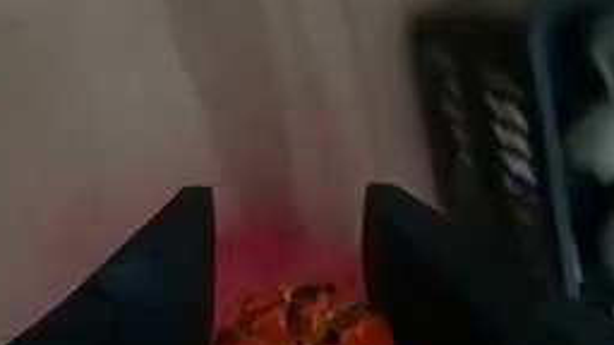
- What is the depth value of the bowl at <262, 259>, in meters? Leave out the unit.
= 0.199
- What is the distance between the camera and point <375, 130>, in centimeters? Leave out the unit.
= 21.5
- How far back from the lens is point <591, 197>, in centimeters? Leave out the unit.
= 26.1
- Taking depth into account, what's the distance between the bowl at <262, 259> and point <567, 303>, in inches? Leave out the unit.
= 5.0
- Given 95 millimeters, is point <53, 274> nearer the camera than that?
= No.
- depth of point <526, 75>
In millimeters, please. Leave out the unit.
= 176
